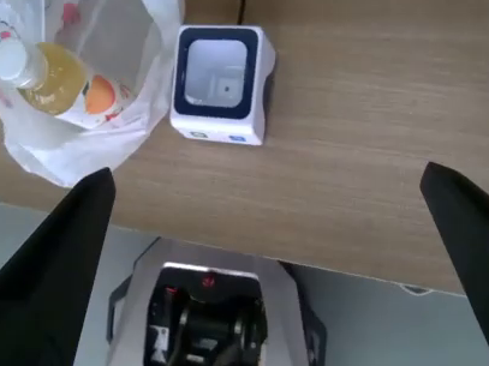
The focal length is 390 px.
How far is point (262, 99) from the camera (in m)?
0.44
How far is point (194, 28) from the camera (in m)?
0.40
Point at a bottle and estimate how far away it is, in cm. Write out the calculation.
Location: (66, 91)
Edges: (41, 110), (74, 56)
Span in pixels = sqrt((74 - 41)^2 + (110 - 56)^2) = 63 px
True span ≈ 6.1 cm
Distance = focal length * true span / span in pixels = 390 * 6.1 / 63 = 37.8 cm
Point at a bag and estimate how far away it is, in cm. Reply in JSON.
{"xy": [112, 22], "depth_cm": 49.1}
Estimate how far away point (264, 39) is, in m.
0.40
